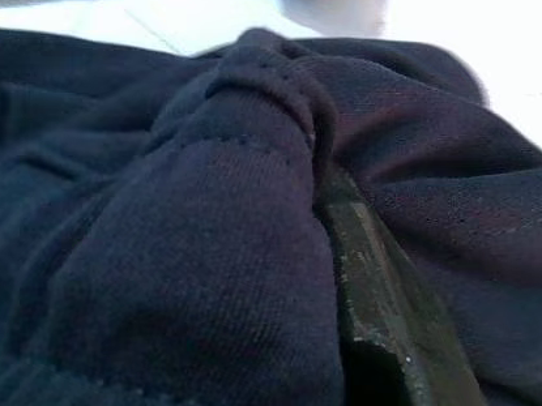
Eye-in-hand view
### The spot at <20, 248> and the spot at <86, 204>: distance? (in centimetres)
roughly 1.0 centimeters

### The spot at <363, 21> and the spot at <200, 221>: distance? (in centimetres)
roughly 18.1 centimeters

### The spot at <396, 349> and the spot at <188, 33>: distance? (in centimetres)
roughly 14.0 centimeters

### Distance of the spot at <20, 248> from camera < 4 centimeters?
no

### From where this photo was taken, how far away is the spot at <363, 21>? (in centimetres)
roughly 21.5 centimeters

### Given 5 centimeters, is the spot at <285, 150> nearer the camera than that?
no

